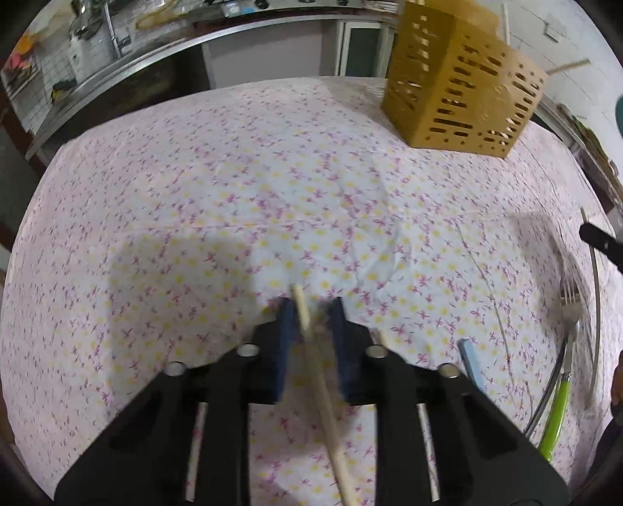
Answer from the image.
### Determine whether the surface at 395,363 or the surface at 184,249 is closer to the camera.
surface at 395,363

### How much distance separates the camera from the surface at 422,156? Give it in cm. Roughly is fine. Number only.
18

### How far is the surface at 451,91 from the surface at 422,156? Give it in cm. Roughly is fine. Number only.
7

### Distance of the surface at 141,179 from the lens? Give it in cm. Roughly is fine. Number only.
16

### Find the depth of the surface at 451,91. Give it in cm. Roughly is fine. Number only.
14

